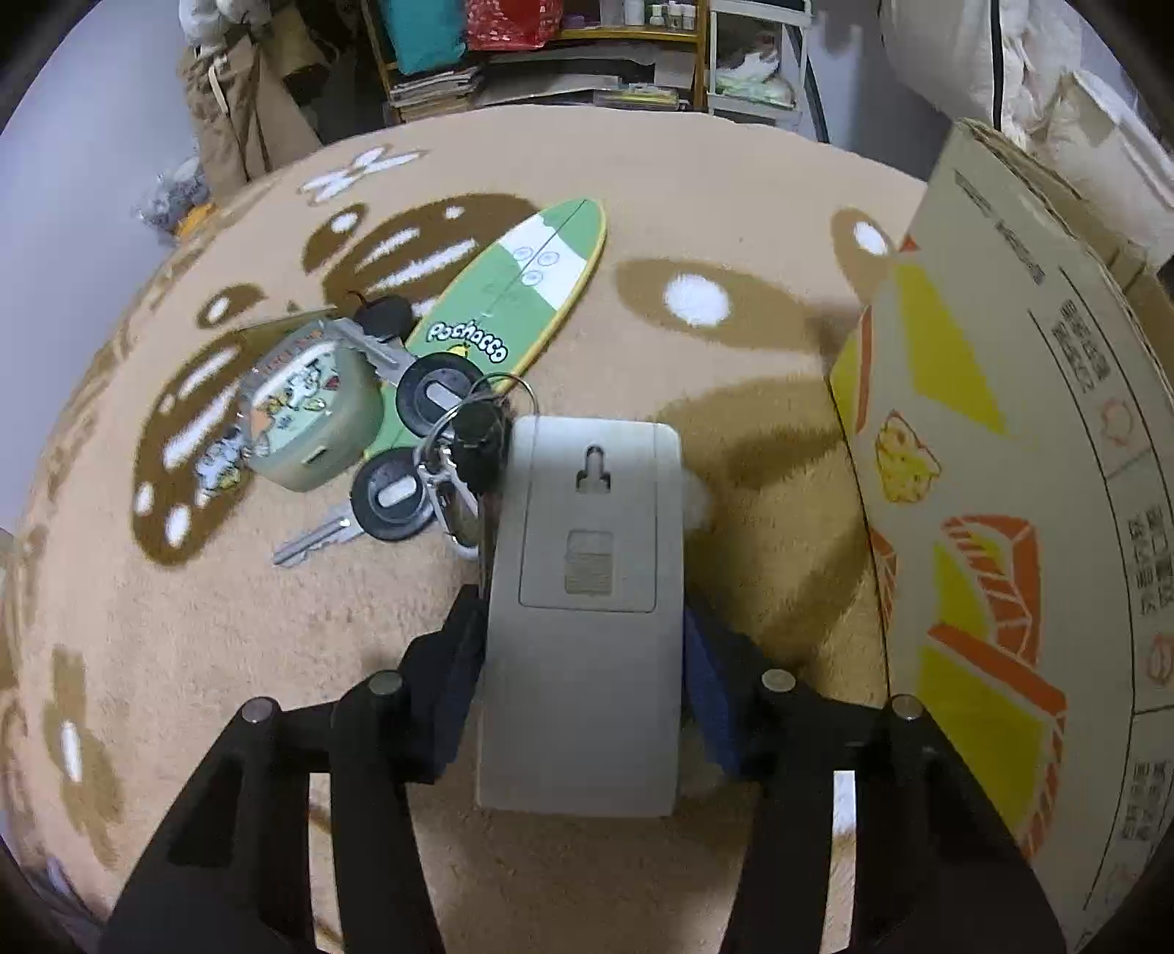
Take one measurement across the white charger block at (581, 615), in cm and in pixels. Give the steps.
Actual span ≈ 4.7 cm
Endpoints: (490, 612), (682, 620)
Span in pixels = √((682 − 490)² + (620 − 612)²) = 192 px
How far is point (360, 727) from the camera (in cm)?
6.3
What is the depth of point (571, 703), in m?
0.097
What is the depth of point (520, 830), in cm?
9.6
